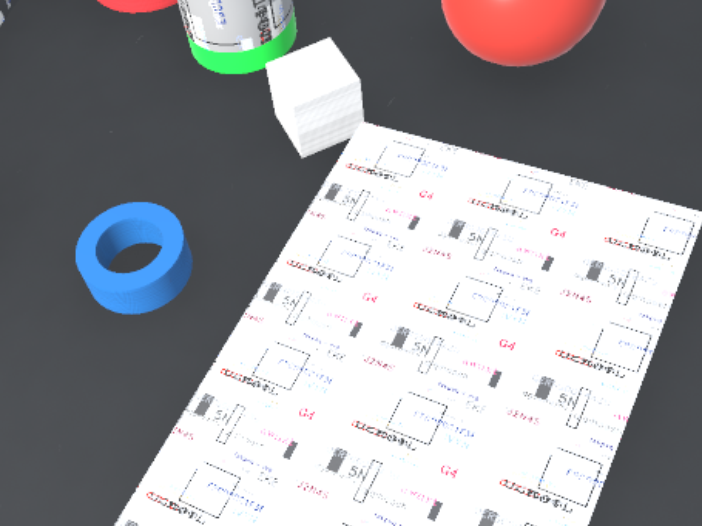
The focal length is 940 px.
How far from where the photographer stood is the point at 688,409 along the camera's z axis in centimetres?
37.9

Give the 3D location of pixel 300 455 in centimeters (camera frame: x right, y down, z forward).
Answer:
(-2.0, 7.4, 35.9)

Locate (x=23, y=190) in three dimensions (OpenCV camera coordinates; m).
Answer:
(-0.170, -0.038, 0.479)

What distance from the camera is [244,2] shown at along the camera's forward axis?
18.89 inches

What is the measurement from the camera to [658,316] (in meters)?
0.38

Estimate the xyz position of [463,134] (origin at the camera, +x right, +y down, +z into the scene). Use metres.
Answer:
(0.054, -0.062, 0.475)

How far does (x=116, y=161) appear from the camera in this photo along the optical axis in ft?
1.59

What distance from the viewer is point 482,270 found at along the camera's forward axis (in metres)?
0.40

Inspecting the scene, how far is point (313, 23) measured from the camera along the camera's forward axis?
0.53 metres

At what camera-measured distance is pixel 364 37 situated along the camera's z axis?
52.3cm

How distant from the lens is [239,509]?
347 millimetres

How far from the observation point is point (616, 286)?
0.39 meters
